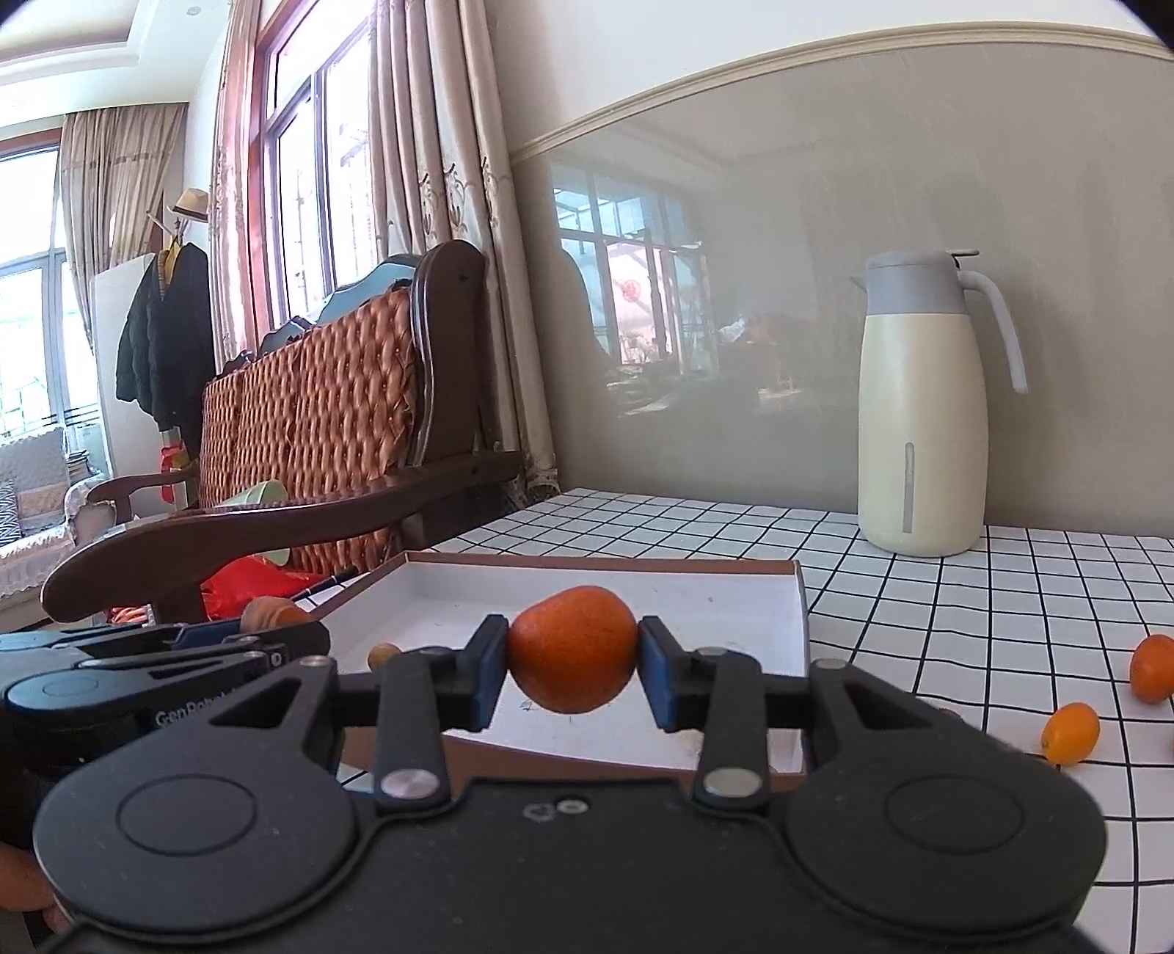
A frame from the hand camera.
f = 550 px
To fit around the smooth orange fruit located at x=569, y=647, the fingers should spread 3 centimetres.
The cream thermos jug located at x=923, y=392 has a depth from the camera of 39 centimetres.
